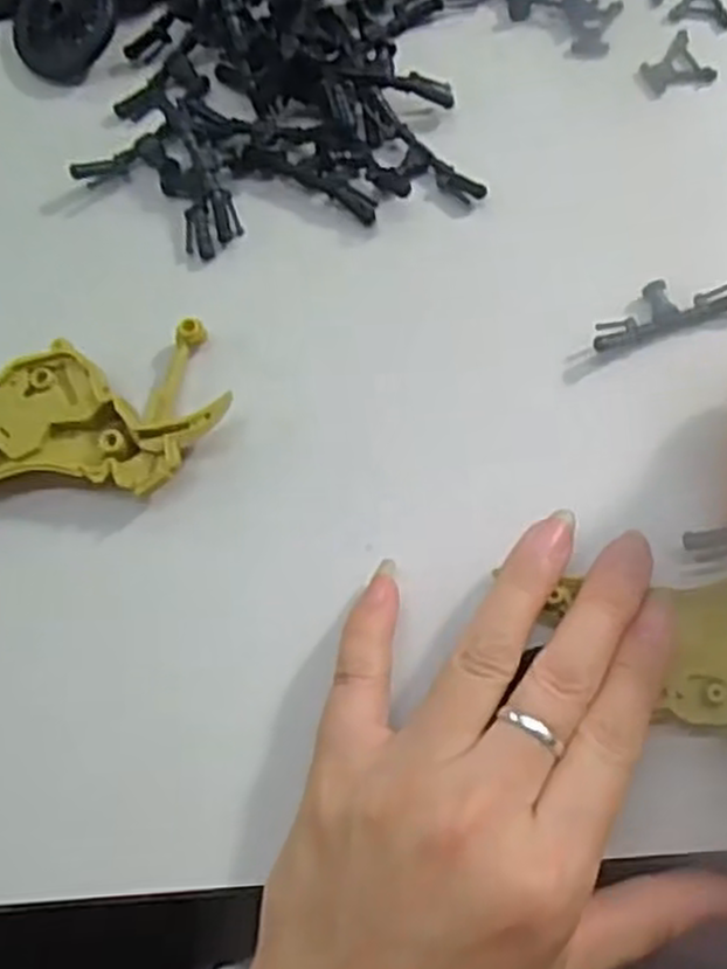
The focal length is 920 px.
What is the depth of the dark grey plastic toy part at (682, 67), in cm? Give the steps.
Edge pixels: (646, 91), (694, 56)
Actual size ≈ 1.9 cm
Apparent size = √((694 - 646)² + (91 - 56)²) = 59 px
Depth = focal length · actual size / apparent size = 920 · 1.9 / 59 = 29.6 cm
